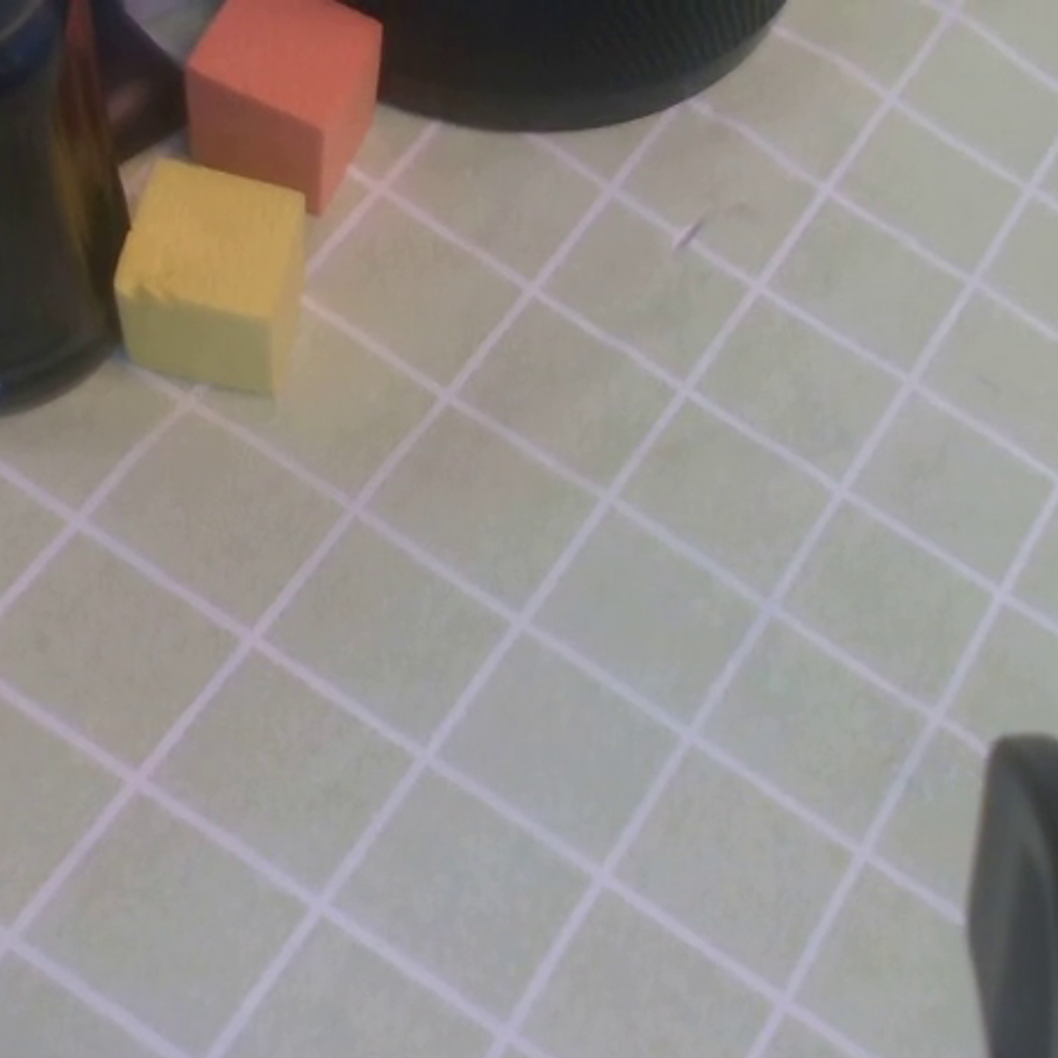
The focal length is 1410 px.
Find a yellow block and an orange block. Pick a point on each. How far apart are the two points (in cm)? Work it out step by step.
Yellow block: pixel (210, 273), depth ≈ 32.0 cm
Orange block: pixel (284, 91), depth ≈ 34.1 cm
Gap across the image ≈ 5.0 cm
Depth gap = 34.1 - 32.0 = 2.1 cm
Total distance = √(gap across the image² + depth gap²) = √(5.0² + 2.1²) = 5.4 cm
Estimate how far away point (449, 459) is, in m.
0.35
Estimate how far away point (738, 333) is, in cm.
38.6
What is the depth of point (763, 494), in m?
0.37
